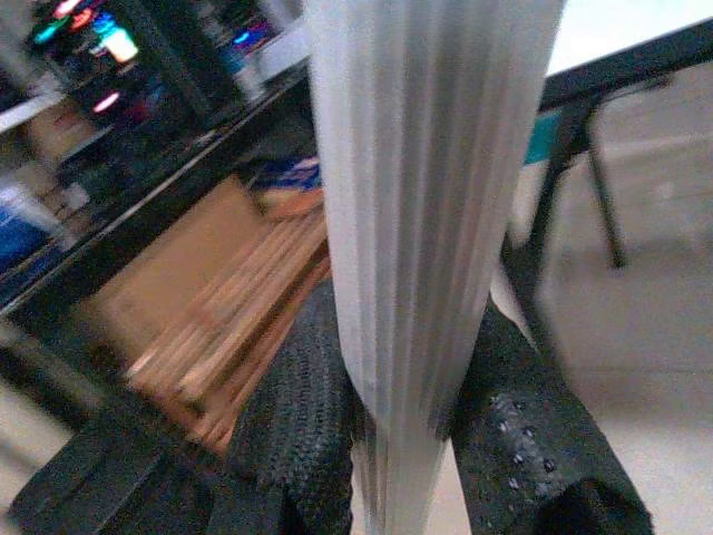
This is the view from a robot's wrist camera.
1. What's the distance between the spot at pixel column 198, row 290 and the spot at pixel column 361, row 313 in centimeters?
111.2 centimetres
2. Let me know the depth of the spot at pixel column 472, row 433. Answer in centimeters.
6.8 centimetres
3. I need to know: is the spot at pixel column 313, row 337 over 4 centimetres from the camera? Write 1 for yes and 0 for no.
1
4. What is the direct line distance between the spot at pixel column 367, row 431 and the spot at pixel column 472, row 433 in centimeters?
1.7 centimetres
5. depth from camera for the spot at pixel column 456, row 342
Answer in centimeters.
6.3 centimetres
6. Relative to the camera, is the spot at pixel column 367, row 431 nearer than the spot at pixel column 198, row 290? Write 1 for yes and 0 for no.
1
